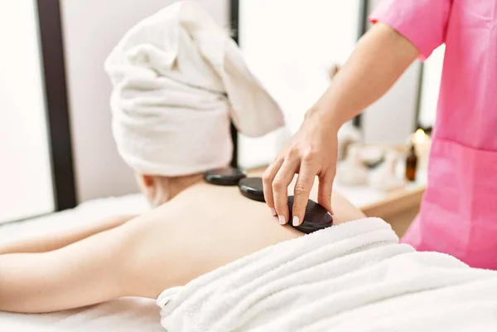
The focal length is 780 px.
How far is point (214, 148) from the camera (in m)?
1.430
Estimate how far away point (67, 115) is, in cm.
170.9
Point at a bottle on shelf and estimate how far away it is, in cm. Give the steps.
Location: (412, 164)
Opposite edges: (410, 180), (412, 144)
Span in the image = sqrt((412 - 410)^2 + (180 - 144)^2) = 36 px
Actual span ≈ 10.2 cm
Depth = focal length * actual span / span in the image = 780 * 10.2 / 36 = 221.0 cm
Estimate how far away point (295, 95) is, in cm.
213.6
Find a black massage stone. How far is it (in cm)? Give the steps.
Location: (311, 217)
Opposite edges: (288, 210), (332, 223)
Span in the image = sqrt((332 - 288)^2 + (223 - 210)^2) = 46 px
Actual span ≈ 6.8 cm
Depth = focal length * actual span / span in the image = 780 * 6.8 / 46 = 115.3 cm
